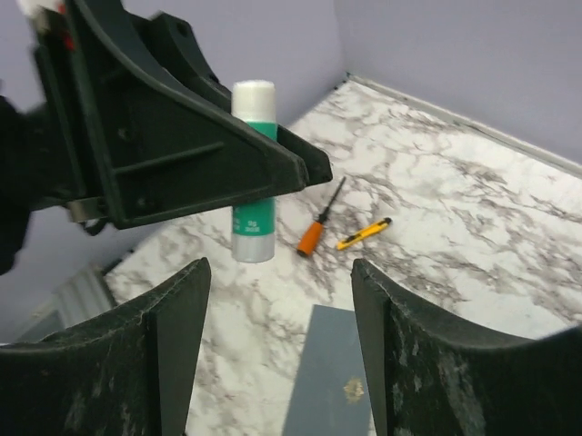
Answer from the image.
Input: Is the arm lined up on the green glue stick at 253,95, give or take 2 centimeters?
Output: No
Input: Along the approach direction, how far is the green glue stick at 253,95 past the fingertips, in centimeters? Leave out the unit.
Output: 4.5
